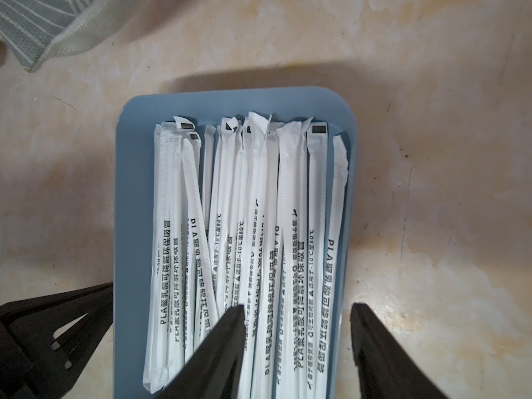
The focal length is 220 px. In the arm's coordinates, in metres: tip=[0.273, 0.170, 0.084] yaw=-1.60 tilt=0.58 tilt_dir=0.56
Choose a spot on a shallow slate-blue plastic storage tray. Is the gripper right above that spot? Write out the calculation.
Shallow slate-blue plastic storage tray: at (291, 103)
Going straight down, the gripper lands at: (329, 272)
Offset right in the picture ~ -0.021 m
Offset up in the picture ~ 0.110 m
Picture right, in the arm's axes = (cos(yaw), sin(yaw)) = (cos(-1.60), sin(-1.60)) = (-0.029, -1.000)
Picture up, in the arm's axes = (-sin(yaw), cos(yaw)) = (1.000, -0.029)
Move = offset right * picture right + offset up * picture up = -0.021 * (-0.029, -1.000) + 0.110 * (1.000, -0.029) = (0.111, 0.018) m
New position = tip + move = (0.273, 0.170) + (0.111, 0.018) = (0.384, 0.188) m
Distance to move = sqrt(0.111**2 + 0.018**2) = 0.112 m
Lined up (within 0.02 m)? 0.112 >= 0.02, so no
